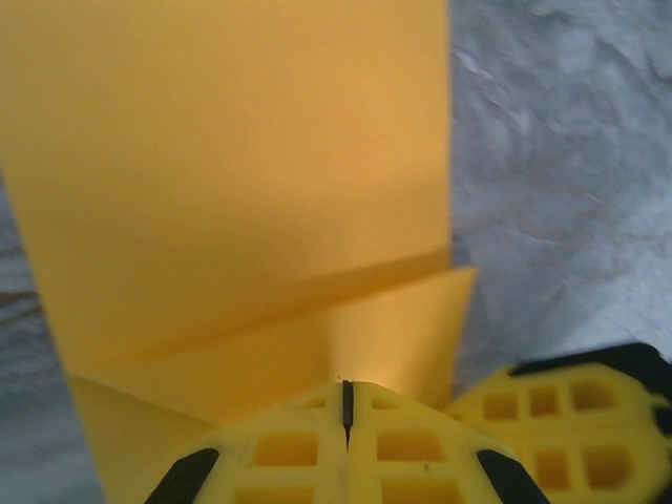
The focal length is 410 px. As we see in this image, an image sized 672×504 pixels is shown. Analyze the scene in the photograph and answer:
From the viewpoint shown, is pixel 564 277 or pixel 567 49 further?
pixel 564 277

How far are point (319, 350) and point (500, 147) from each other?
0.083 metres

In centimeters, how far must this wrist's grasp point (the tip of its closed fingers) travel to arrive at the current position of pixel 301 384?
1.3

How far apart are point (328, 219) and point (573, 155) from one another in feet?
0.355

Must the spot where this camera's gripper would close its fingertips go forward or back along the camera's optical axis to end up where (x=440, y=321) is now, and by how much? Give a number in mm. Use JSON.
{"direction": "forward", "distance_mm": 31}

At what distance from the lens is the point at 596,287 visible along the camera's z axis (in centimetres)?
17.9

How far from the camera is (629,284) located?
0.198 metres

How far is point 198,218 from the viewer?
8.0 cm

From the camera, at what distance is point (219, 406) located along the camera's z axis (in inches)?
3.49

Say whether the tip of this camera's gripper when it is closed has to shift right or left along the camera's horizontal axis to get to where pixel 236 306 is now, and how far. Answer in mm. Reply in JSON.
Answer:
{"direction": "left", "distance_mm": 24}

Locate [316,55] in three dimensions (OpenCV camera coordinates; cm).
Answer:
(-0.5, -4.3, 8.8)

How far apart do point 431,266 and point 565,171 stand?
7.3cm

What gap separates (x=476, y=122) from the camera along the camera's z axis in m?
0.120

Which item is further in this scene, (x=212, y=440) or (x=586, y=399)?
(x=586, y=399)

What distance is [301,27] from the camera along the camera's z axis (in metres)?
0.085

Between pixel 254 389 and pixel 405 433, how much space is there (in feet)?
0.124

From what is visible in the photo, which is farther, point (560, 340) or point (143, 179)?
point (560, 340)

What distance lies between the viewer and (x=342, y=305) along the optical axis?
10.2 centimetres

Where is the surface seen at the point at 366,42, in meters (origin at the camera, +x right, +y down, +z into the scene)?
(0.006, -0.049, 0.095)

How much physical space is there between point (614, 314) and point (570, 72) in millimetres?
117

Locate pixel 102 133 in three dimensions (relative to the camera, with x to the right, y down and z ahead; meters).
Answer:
(-0.040, -0.020, 0.069)

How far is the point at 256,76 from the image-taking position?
82 millimetres

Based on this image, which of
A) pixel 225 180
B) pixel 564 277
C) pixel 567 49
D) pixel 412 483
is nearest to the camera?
pixel 412 483

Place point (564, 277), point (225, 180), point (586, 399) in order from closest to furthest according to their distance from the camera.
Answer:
point (225, 180), point (586, 399), point (564, 277)

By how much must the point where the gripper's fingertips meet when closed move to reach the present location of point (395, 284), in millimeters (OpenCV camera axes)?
(13, -26, 20)

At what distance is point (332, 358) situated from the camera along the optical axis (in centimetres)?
10.3

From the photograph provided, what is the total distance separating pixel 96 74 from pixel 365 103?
56 millimetres
